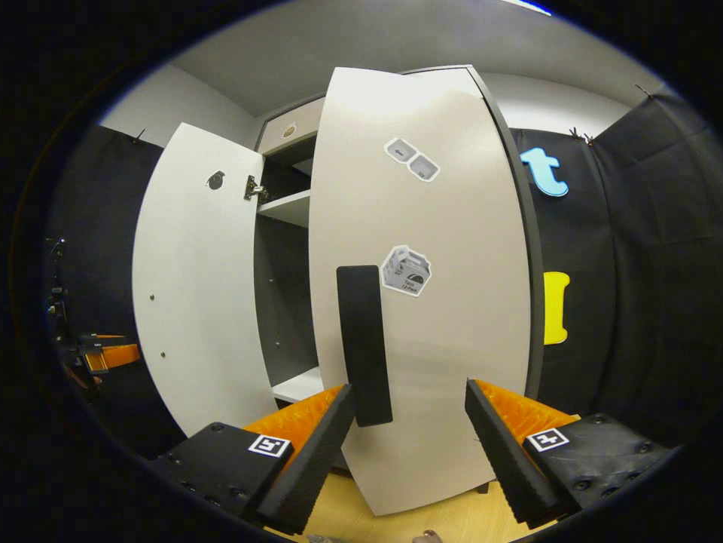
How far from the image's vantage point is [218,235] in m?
0.38

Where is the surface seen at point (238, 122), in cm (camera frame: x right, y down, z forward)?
(-120.8, -151.4, 157.8)

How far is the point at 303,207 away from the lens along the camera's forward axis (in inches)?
18.50

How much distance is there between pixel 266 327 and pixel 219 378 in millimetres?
169

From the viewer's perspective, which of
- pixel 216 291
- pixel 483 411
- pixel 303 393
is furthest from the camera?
pixel 303 393

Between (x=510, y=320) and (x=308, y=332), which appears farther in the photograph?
(x=308, y=332)

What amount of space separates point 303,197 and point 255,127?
6.950 ft

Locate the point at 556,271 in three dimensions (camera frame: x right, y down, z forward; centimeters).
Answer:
(71.2, -0.4, 67.5)

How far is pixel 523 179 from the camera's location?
0.815 feet

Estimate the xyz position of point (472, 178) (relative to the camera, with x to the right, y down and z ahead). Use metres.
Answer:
(0.135, -0.136, 0.261)

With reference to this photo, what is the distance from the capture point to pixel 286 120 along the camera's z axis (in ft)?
1.51

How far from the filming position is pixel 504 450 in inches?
2.18

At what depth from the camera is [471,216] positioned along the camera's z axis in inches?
10.18

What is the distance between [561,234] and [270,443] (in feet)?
3.34

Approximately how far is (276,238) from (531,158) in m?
1.03

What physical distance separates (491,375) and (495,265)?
15.6 centimetres

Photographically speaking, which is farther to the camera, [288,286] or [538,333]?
[288,286]

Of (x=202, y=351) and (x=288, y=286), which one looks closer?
(x=202, y=351)

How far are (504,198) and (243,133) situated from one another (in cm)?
233.1

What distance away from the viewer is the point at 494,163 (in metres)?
0.26

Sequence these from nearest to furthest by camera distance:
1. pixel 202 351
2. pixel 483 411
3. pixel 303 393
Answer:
pixel 483 411 → pixel 202 351 → pixel 303 393

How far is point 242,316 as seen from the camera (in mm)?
420

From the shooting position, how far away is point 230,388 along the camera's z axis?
358 mm
